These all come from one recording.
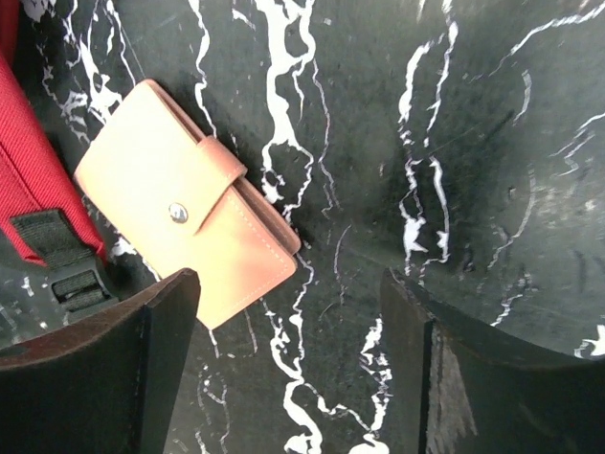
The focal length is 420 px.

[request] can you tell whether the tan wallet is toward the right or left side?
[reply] left
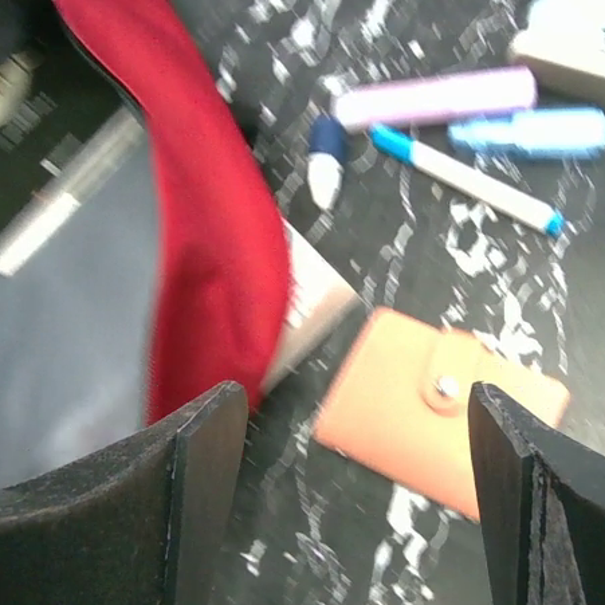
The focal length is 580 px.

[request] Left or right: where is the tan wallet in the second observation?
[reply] right
